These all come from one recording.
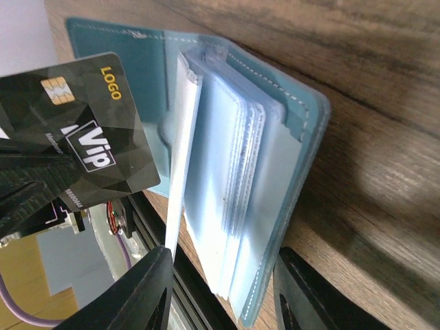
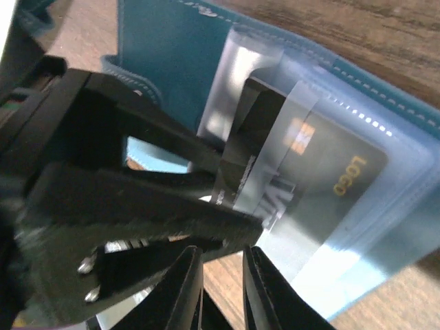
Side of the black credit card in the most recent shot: right.
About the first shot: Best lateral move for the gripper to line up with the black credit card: left.
